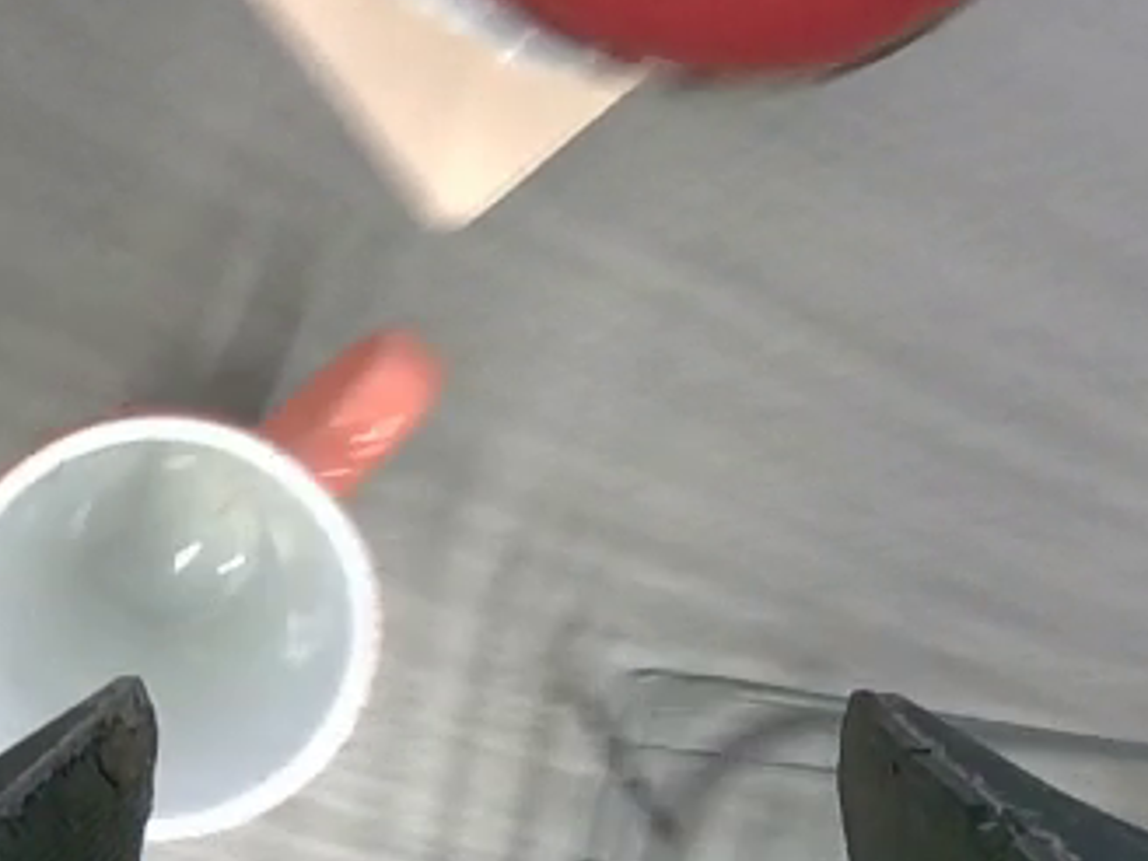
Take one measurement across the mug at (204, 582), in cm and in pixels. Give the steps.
Actual span ≈ 6.7 cm
Opposite edges: (151, 413), (276, 807)
Span in pixels = √((276 - 151)² + (807 - 413)²) = 413 px
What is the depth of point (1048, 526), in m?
0.353
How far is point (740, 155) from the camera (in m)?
0.315
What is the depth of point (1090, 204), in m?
0.339
